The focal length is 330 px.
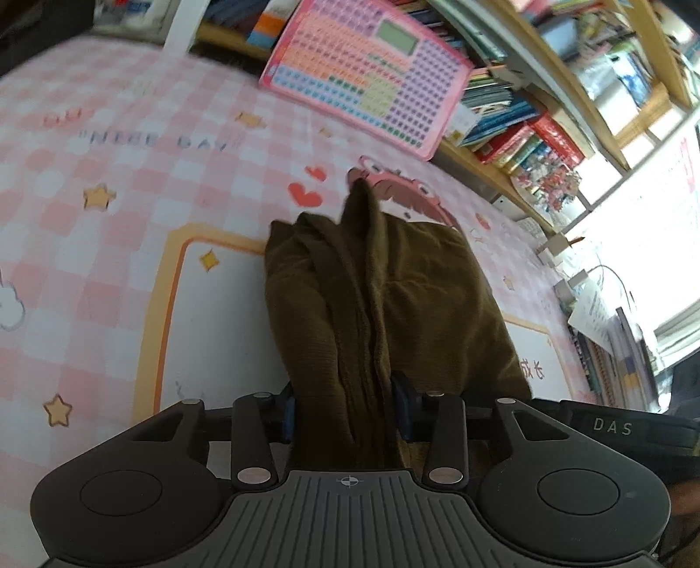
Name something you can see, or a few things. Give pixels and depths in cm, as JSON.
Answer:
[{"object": "bookshelf", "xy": [538, 131], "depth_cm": 60.1}, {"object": "pink checked play mat", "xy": [110, 210], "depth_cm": 16.9}, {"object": "pink keyboard toy board", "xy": [368, 74], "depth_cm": 40.7}, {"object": "brown garment", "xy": [376, 297], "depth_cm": 15.8}]

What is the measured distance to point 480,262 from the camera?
42.2 centimetres

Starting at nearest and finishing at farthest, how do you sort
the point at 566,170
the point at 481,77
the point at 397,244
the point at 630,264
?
1. the point at 397,244
2. the point at 481,77
3. the point at 566,170
4. the point at 630,264

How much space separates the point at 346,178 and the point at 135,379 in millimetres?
293

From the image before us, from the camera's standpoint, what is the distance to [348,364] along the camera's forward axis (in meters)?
0.135

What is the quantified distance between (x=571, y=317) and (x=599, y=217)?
0.371 m

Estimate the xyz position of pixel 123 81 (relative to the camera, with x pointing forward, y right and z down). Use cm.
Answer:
(23.7, -25.6, -24.7)

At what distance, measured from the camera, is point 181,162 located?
0.226m

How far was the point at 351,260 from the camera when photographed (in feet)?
0.533

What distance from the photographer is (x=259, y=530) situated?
4.5 centimetres

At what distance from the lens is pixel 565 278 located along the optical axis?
62.4cm

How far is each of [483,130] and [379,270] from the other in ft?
1.957

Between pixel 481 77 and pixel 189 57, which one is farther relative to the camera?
pixel 481 77

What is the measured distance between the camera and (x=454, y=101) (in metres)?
0.475

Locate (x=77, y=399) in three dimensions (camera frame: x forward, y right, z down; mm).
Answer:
(110, -131, 47)

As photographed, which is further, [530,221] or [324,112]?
[530,221]

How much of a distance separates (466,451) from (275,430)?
55mm

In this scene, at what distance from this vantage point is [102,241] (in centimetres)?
15.7
